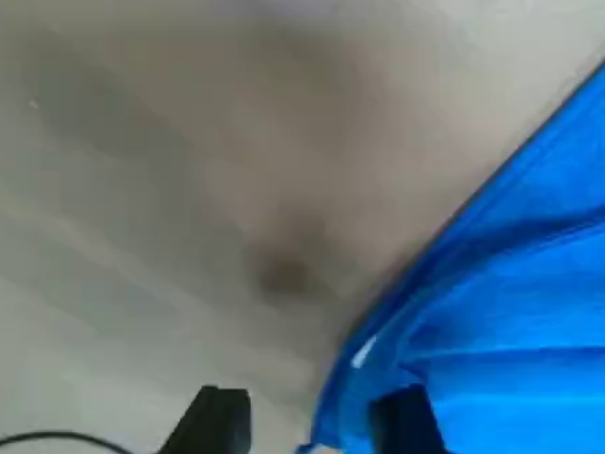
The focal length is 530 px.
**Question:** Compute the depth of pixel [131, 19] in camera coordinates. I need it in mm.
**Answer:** 143 millimetres.

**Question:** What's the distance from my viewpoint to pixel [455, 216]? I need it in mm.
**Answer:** 158 millimetres.

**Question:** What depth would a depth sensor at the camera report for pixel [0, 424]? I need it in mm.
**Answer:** 216 millimetres.

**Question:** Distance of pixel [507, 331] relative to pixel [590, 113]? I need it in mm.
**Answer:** 74 millimetres.

